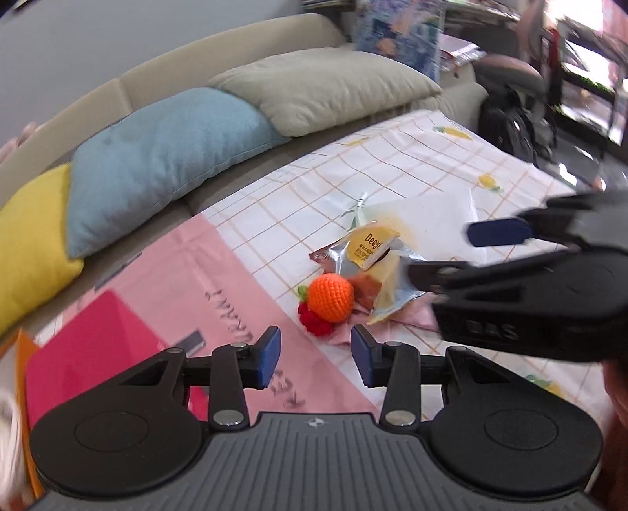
what's the gap in depth from point <339, 404> to point <408, 238>
Give it in meters.
0.101 m.
Estimate depth: point <362, 144>. Give it in meters.
0.448 m.
Which is closest to the camera between point <238, 318> and point <459, 274>?
Point <459, 274>.
